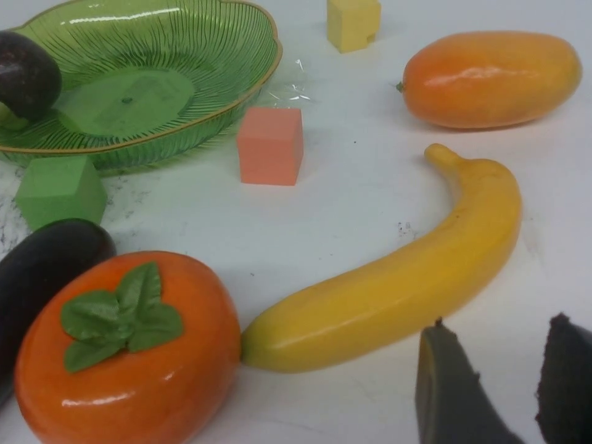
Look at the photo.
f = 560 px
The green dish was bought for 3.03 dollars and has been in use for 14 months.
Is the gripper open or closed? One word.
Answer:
Open
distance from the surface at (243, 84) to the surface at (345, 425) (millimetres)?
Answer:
A string stretched from the surface at (243, 84) to the surface at (345, 425) would measure 282 mm.
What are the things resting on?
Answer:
A plain white surface
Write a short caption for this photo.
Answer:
Fake-looking fruit, colored cubes and a green glass dish sit on a white surface in front of a black gripper.
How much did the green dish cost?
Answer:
The green dish cost 3.03 dollars.
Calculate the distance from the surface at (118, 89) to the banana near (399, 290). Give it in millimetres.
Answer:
The distance from the surface at (118, 89) to the banana near (399, 290) is 320 mm.
